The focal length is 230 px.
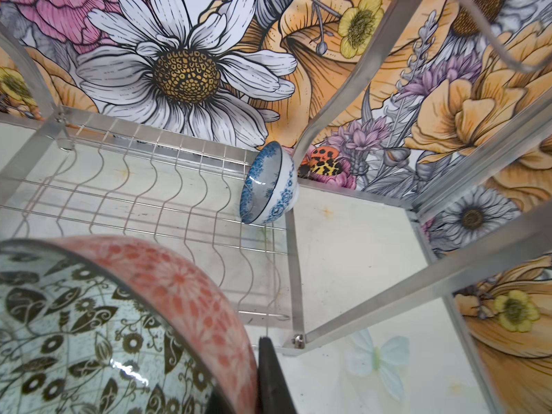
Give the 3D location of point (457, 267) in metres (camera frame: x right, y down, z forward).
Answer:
(0.089, 0.028, 0.125)

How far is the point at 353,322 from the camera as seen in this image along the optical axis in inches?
7.36

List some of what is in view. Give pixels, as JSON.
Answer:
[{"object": "blue-white bowl", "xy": [271, 182]}]

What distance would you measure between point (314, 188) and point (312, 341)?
1.041ft

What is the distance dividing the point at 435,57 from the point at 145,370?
48.4 centimetres

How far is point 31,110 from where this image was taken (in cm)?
37.9

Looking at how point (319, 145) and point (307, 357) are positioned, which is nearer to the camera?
point (307, 357)

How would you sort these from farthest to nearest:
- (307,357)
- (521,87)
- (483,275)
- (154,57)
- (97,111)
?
(521,87) → (97,111) → (154,57) → (307,357) → (483,275)

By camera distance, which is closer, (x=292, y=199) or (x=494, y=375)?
(x=292, y=199)

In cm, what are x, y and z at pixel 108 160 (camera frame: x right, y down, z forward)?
(-28.6, -7.4, 36.9)

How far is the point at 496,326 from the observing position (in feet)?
1.467

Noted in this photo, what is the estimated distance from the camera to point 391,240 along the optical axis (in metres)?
0.490

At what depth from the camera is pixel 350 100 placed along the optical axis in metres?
0.277

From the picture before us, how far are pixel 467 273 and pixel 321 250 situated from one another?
294 millimetres

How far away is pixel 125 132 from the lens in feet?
1.194

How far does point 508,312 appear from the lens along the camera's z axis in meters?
0.438

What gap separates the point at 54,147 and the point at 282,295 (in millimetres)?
435

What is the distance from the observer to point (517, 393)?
1.321 ft
